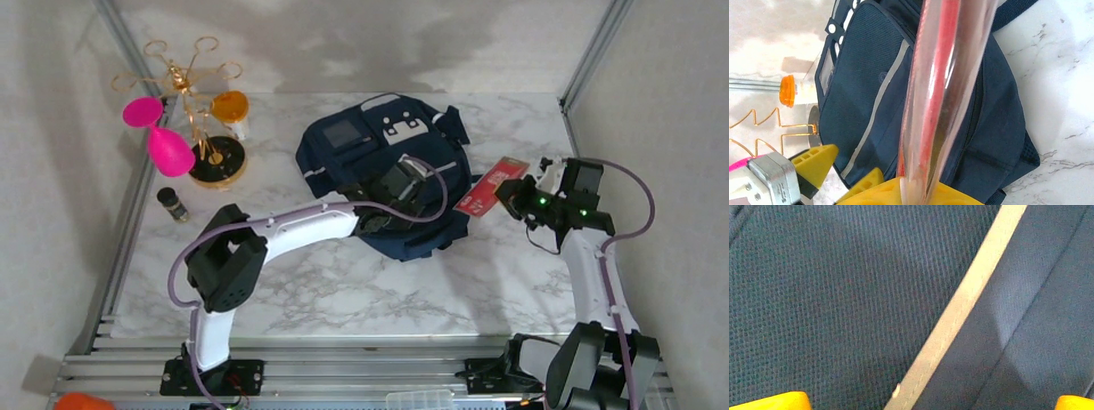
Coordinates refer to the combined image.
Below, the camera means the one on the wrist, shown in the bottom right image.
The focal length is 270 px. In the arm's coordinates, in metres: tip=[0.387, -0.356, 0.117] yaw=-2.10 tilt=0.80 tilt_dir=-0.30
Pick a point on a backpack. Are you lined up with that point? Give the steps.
Backpack: at (849, 299)
Where the gripper would land, going straight down: (936, 408)
Gap right in the picture ≈ -0.044 m
Gap up in the picture ≈ 0.048 m
Picture right, in the arm's axes = (cos(yaw), sin(yaw)) = (cos(-2.10), sin(-2.10)) = (-0.505, -0.863)
Picture up, in the arm's axes = (-sin(yaw), cos(yaw)) = (0.863, -0.505)
Move = gap right × picture right + gap up × picture up = -0.044 × (-0.505, -0.863) + 0.048 × (0.863, -0.505) = (0.064, 0.014) m
Goal = tip + move = (0.387, -0.356) + (0.064, 0.014) = (0.451, -0.342) m
Length of the move = √(0.064² + 0.014²) = 0.066 m
Lined up (within 0.02 m)? 0.066 ≥ 0.02, so no
